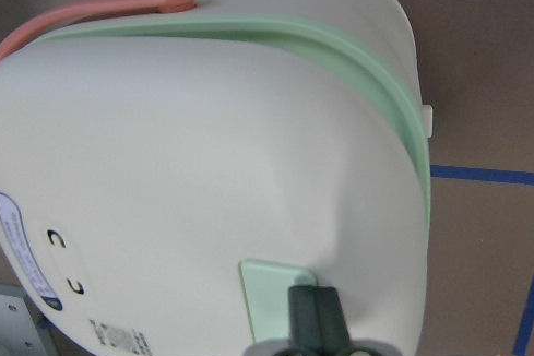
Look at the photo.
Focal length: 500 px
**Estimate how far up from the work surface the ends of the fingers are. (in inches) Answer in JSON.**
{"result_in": 8.2}

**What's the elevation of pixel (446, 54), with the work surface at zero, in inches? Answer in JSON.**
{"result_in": 0.0}

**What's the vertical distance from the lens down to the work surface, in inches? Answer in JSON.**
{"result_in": 12.5}

